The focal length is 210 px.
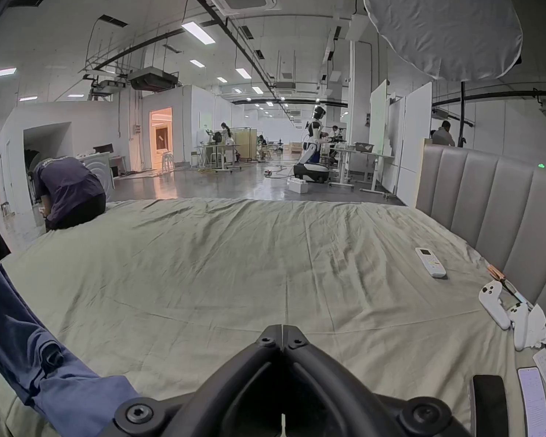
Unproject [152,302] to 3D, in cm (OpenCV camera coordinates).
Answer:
(-23.3, 15.4, 33.5)

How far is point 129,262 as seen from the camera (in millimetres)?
461

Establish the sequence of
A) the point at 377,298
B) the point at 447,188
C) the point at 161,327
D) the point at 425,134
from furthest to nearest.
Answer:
the point at 425,134 > the point at 447,188 > the point at 377,298 > the point at 161,327

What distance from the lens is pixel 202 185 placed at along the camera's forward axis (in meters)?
4.10

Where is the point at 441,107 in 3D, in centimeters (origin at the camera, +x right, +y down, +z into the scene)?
(689.1, -491.3, 601.2)

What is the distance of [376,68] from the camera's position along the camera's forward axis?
14.395ft

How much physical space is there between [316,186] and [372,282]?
3547mm

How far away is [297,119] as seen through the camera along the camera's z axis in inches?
259.66

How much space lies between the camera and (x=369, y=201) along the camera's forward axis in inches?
115.63

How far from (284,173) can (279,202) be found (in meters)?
4.16

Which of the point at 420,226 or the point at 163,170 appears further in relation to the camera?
the point at 163,170

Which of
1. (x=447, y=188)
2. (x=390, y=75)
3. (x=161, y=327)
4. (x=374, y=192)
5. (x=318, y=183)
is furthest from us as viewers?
(x=390, y=75)

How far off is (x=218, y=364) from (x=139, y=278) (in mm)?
294

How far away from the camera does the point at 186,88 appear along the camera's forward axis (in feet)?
19.07

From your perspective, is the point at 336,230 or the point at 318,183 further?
the point at 318,183

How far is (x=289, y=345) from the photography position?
0.08 metres

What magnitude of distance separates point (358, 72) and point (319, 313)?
6308 mm

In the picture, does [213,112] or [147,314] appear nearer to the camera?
[147,314]

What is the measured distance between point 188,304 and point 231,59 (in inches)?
305.82

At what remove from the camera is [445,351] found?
8.21 inches

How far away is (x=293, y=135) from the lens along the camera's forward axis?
6.62 m

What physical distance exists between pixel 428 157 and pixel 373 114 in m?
3.70

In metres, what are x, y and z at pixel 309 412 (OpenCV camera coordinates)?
(0.013, 0.075, 0.056)
